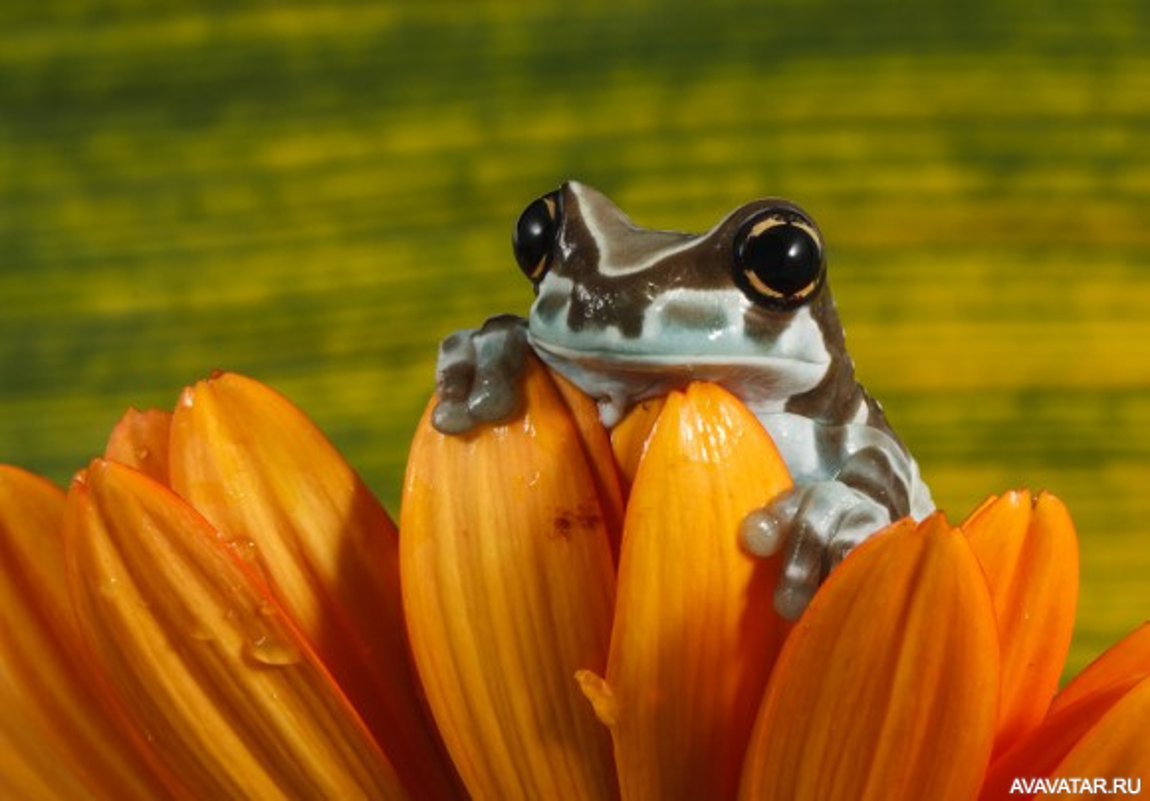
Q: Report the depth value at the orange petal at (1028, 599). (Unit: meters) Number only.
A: 0.145
